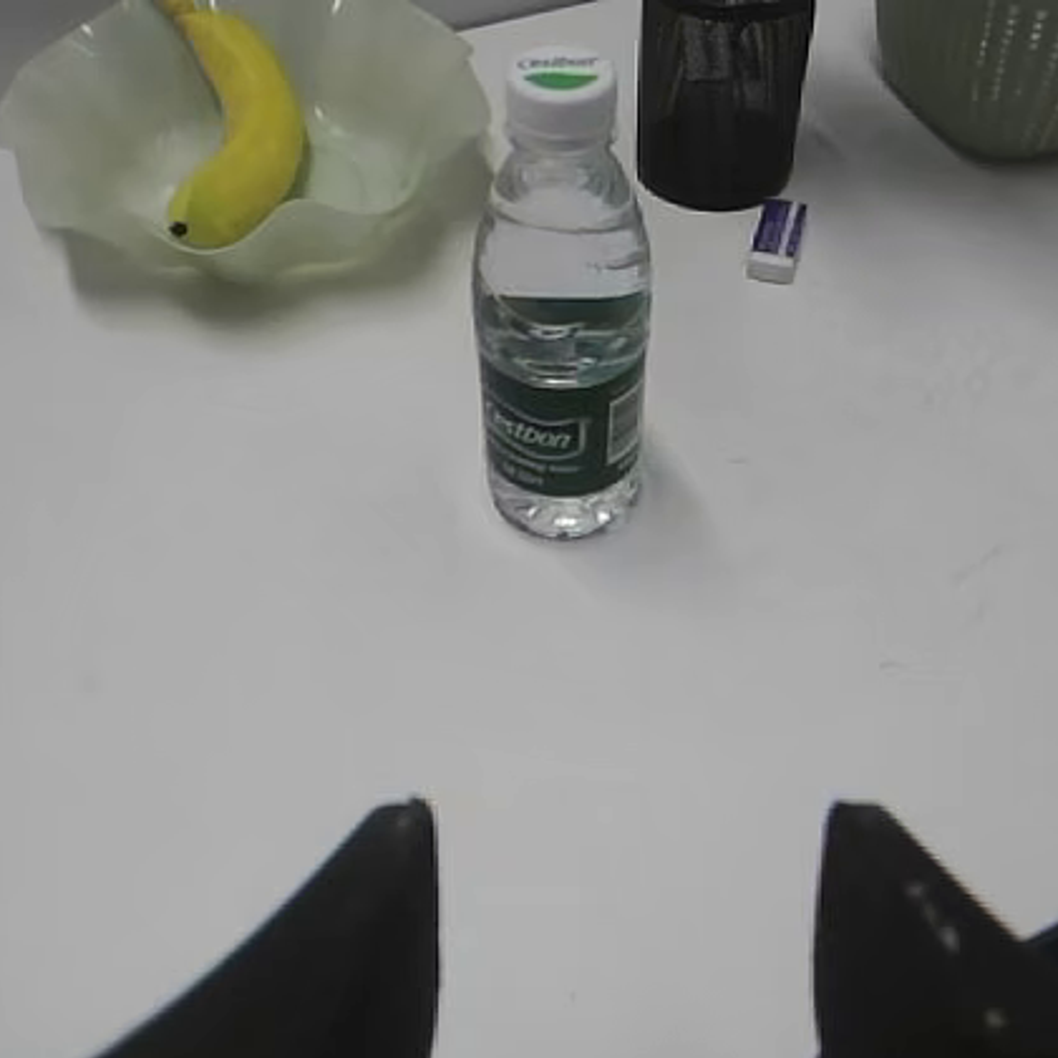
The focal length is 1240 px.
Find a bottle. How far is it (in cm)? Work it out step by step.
Position in the image: (563, 351)
Edge pixels: (474, 294), (651, 294)
Apparent span = 651 - 474 = 177 px
True span ≈ 5.4 cm
Depth = focal length * true span / apparent span = 1240 * 5.4 / 177 = 37.8 cm
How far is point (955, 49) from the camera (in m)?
0.588
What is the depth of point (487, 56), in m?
0.681
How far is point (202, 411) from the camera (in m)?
0.498
